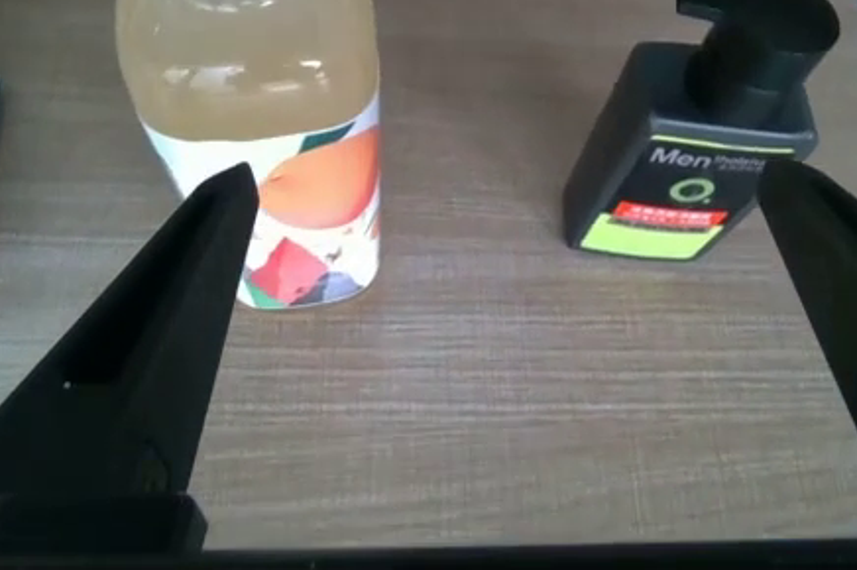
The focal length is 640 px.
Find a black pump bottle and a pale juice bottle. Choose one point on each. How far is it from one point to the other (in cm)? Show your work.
Black pump bottle: at (681, 128), depth: about 20.7 cm
Pale juice bottle: at (252, 118), depth: about 16.2 cm
Difference across the image: about 12.5 cm
Depth difference = 20.7 - 16.2 = 4.5 cm
Straight-line distance = sqrt(difference across the image^2 + depth difference^2) = sqrt(12.5^2 + 4.5^2) = 13.3 cm
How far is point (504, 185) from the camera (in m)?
0.307
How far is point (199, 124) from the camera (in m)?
0.160
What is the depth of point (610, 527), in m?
0.245
